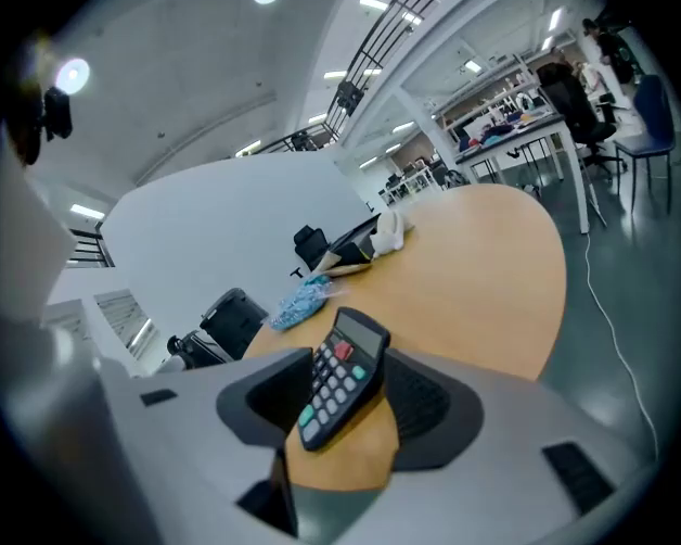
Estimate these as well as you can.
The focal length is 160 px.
Question: i need the depth for the calculator at pixel (341, 377)
Measure in feet.
Answer: 0.5

Question: Please report the distance between the lens and the spot at pixel (333, 150). Measure in feet.
Answer: 12.8

Question: How far do you reckon the spot at pixel (333, 150) is from the calculator at pixel (341, 377) in feet?
Answer: 16.8

Question: Which is farther out, the spot at pixel (336, 184) or the spot at pixel (285, 132)?
Answer: spot at pixel (285, 132)

Question: Tell me which of the spot at pixel (307, 244) and the spot at pixel (418, 233) is more distant from the lens.
Answer: spot at pixel (307, 244)

